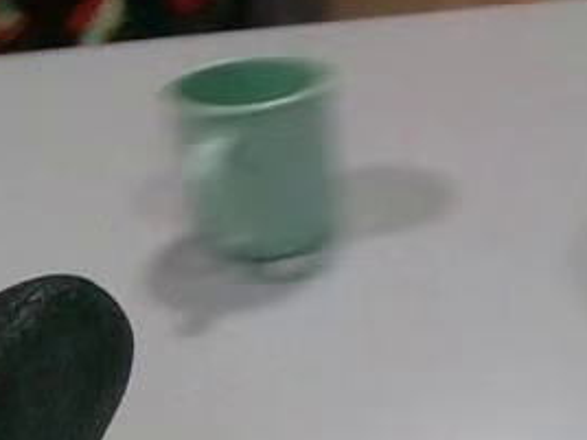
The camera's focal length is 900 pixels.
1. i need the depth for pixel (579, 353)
33.3 centimetres.
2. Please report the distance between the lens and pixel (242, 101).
44.8 centimetres.
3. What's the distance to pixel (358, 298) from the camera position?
38.5 centimetres.
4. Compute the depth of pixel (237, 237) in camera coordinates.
41.2 centimetres.
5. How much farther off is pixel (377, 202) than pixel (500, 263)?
6.8 centimetres.
